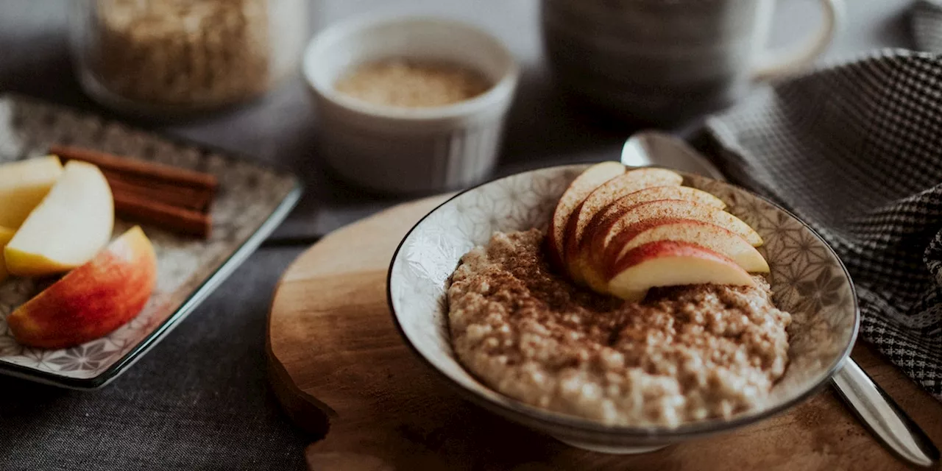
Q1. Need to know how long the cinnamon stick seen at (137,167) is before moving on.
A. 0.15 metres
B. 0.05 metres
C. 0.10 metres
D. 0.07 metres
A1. D

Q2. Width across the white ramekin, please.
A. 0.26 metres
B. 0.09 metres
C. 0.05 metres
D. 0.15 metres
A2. B

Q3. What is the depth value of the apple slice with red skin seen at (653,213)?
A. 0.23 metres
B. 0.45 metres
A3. B

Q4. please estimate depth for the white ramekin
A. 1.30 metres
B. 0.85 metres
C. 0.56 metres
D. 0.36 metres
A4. C

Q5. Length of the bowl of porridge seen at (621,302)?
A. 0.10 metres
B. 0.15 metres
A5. B

